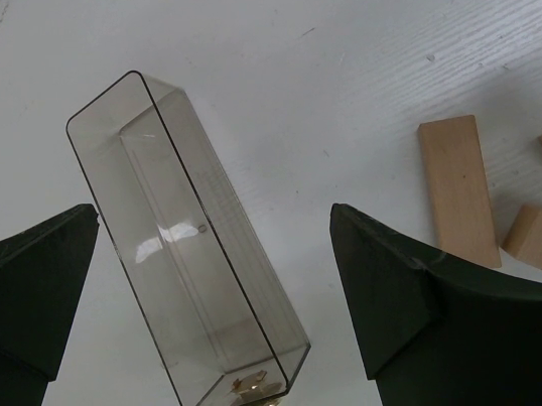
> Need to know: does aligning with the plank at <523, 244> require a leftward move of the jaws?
no
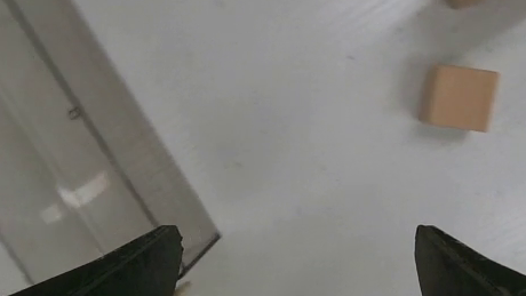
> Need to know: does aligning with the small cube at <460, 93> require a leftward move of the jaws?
no
